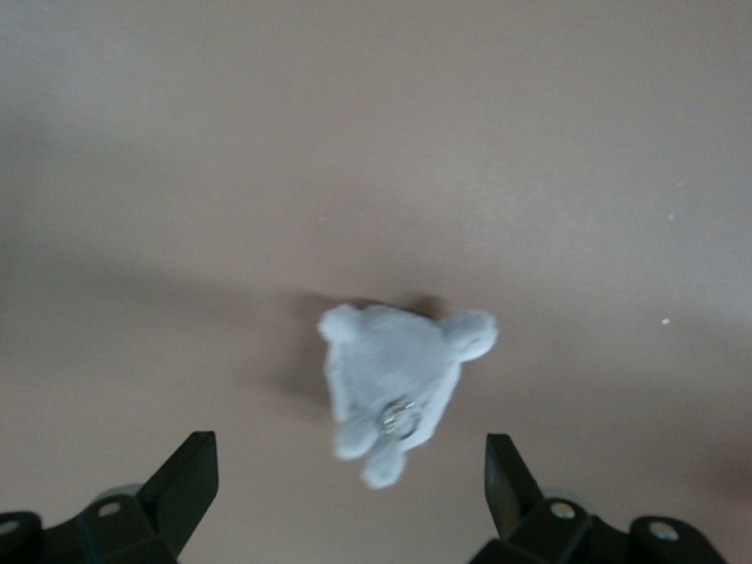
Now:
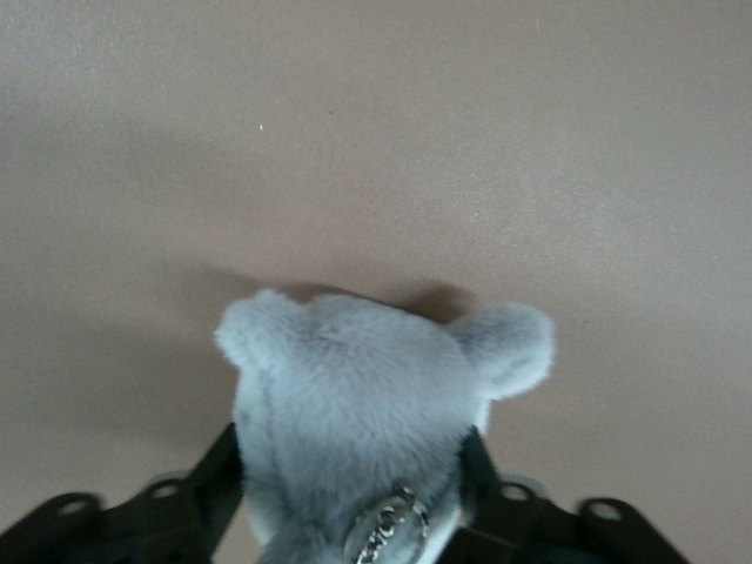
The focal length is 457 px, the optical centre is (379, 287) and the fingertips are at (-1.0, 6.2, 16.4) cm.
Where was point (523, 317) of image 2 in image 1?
[477, 317]
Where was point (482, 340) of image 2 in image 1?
[454, 329]
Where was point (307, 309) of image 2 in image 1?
[362, 313]
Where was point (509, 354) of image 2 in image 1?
[469, 336]
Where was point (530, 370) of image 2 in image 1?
[480, 345]
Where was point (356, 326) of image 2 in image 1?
[387, 322]
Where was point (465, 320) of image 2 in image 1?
[445, 319]
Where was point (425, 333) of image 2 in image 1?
[423, 325]
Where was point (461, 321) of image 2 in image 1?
[443, 320]
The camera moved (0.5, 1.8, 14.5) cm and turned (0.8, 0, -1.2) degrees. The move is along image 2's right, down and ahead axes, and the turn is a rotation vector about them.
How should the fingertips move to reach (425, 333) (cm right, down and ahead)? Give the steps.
Same point in image 1: (423, 325)
Lens distortion: small, but the parallax is too slight for a reliable depth
Estimated depth: about 14.8 cm
Right of the camera = (x - centre x) * depth / focal length = (425 - 379) * 14.8 / 457 = 1.5 cm
Down from the camera = (y - centre y) * depth / focal length = (333 - 287) * 14.8 / 457 = 1.5 cm
Offset = (right, down, depth) - fingertips = (1.5, 1.5, 14.8) - (-1.0, 6.2, 16.4) = (2.5, -4.7, -1.6) cm
If I closed now, would that point be between the fingertips? no
